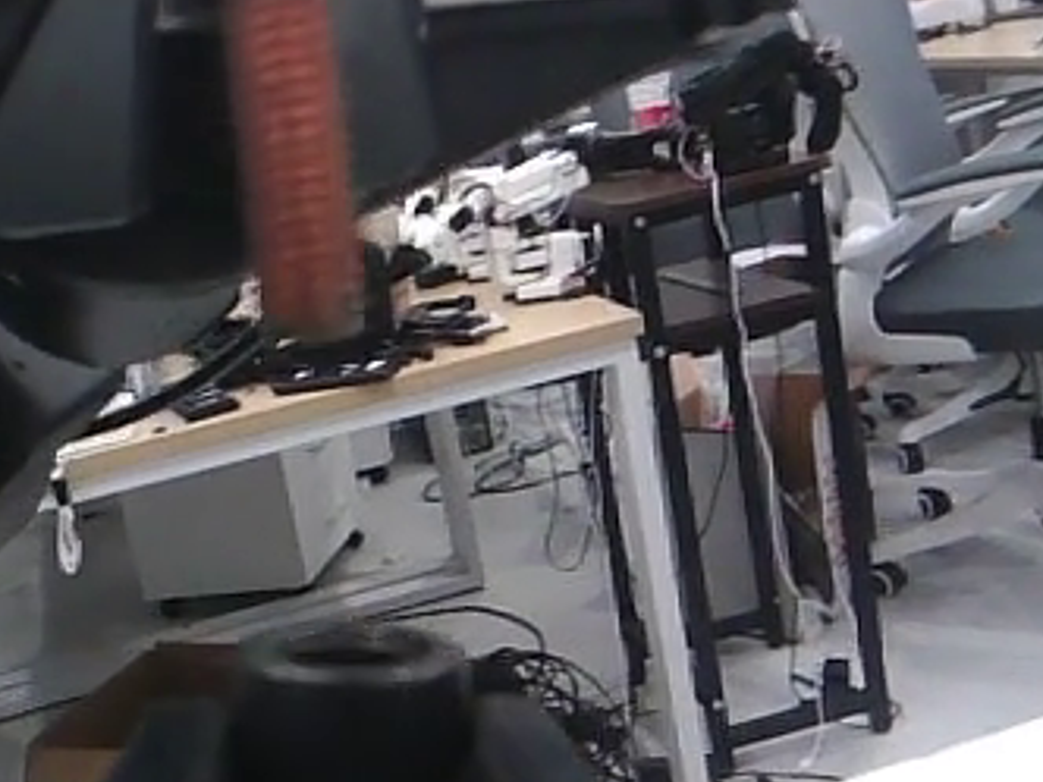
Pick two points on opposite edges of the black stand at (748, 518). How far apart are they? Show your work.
Physical size ~ 81.8 cm
Edge pixels: (701, 183), (779, 737)
Size in pixels = sqrt((779 - 701)**2 + (737 - 183)**2) = 559 px
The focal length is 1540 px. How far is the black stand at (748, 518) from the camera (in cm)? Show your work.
Depth = focal length * physical size / size in pixels = 1540 * 81.8 / 559 = 225.4 cm
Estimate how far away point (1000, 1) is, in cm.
412.2
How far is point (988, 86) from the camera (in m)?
3.400
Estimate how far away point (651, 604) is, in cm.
201.2
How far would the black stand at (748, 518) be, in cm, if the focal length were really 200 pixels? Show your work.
Depth = focal length * physical size / size in pixels = 200 * 81.8 / 559 = 29.3 cm
